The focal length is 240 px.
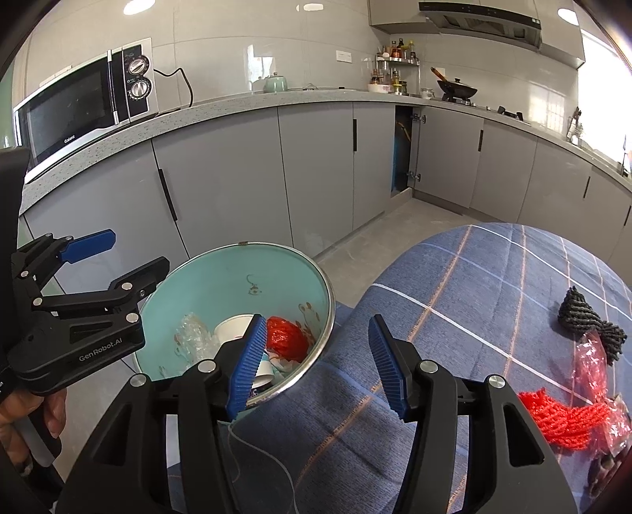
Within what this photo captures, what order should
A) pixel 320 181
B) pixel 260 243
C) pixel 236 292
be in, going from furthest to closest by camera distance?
pixel 320 181 → pixel 236 292 → pixel 260 243

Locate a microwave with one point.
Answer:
(87, 102)

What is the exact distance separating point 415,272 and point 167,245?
619 millimetres

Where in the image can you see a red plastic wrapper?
(593, 363)

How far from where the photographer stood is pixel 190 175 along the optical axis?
54.9 centimetres

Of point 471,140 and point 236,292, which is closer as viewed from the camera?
point 236,292

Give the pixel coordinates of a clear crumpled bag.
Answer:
[194,336]

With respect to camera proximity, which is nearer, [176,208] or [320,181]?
[176,208]

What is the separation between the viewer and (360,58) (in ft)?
4.663

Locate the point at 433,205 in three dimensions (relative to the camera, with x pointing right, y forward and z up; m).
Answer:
(0.880, 1.655, 0.403)

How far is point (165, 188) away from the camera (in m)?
0.507

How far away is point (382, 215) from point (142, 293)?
1520 millimetres

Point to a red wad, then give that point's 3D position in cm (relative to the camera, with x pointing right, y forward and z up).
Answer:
[286, 338], at (-4.2, 33.2, -11.2)

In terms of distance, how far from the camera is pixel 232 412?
0.207ft

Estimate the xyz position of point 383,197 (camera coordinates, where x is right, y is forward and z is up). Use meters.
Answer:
(0.392, 1.364, 0.363)

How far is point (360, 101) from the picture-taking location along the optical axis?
0.874 metres

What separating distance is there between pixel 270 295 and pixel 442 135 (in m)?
1.601

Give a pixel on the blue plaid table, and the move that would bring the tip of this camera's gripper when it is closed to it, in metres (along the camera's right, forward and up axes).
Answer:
(454,316), offset (0.116, 0.050, -0.012)

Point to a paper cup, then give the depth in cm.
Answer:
(233, 328), 30.0 cm

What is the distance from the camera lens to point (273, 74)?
40.12 inches

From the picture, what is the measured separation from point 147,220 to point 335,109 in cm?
75.2

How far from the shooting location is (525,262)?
0.735 ft

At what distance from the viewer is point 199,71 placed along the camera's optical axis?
79.7cm
